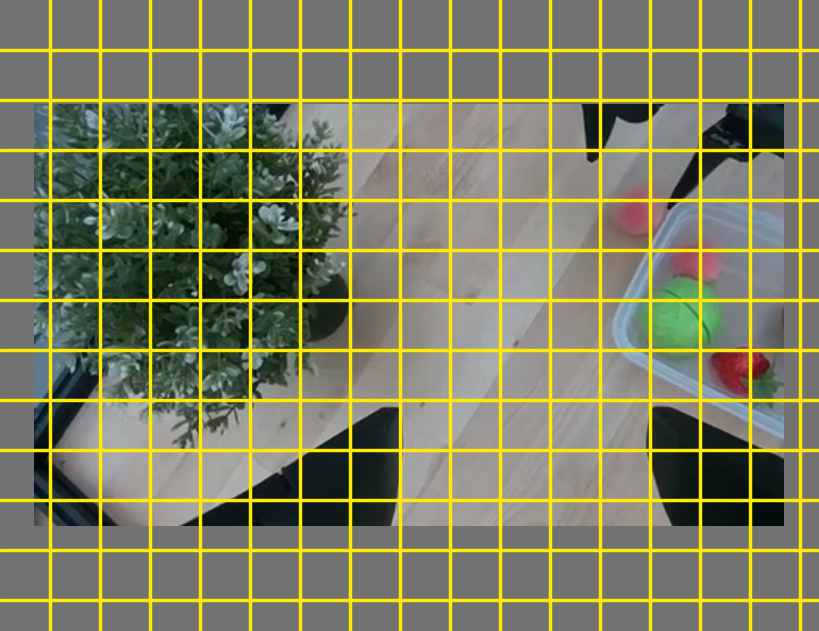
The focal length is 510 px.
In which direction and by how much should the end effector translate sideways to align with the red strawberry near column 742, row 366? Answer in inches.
6.1 right
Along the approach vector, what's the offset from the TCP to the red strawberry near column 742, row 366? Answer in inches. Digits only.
8.0
